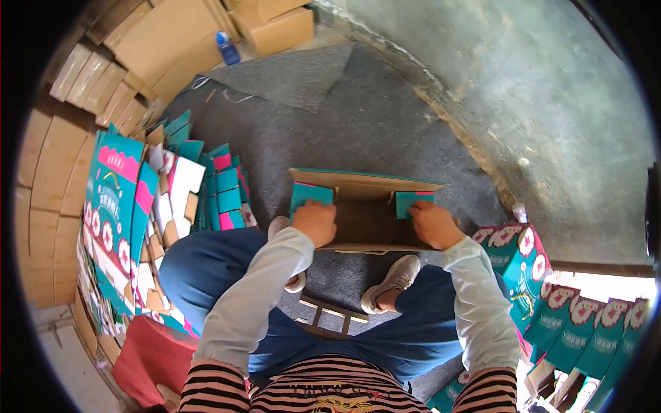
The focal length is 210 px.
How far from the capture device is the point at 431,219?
36.9 centimetres

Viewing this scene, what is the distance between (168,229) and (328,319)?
1.883 ft

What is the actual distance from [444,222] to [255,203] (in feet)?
1.929

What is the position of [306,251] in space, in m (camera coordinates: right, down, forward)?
(-0.049, 0.054, 0.315)

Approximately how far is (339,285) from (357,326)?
0.552ft

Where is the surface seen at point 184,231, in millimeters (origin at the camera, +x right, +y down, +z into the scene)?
(-352, 35, 391)

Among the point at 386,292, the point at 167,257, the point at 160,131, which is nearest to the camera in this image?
the point at 167,257

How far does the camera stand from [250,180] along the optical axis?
70.7 centimetres

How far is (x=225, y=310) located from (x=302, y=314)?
481mm

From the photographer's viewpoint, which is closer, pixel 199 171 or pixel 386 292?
pixel 199 171

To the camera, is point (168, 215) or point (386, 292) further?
point (386, 292)

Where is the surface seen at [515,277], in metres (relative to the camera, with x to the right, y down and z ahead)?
(0.518, 0.180, 0.438)

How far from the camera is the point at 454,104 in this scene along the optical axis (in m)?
0.669

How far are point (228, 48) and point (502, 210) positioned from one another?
1.392 meters

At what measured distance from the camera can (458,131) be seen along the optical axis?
2.417ft

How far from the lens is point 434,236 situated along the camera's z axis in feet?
1.153

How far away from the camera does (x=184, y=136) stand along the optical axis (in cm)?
46.4

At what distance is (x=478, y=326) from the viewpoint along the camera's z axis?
0.247 meters

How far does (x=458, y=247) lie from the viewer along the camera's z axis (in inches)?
12.32

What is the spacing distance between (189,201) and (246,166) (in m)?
0.351

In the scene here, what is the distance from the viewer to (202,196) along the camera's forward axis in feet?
1.691

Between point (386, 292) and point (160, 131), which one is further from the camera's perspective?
point (386, 292)

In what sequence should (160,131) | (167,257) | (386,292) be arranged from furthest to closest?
(386,292) → (160,131) → (167,257)
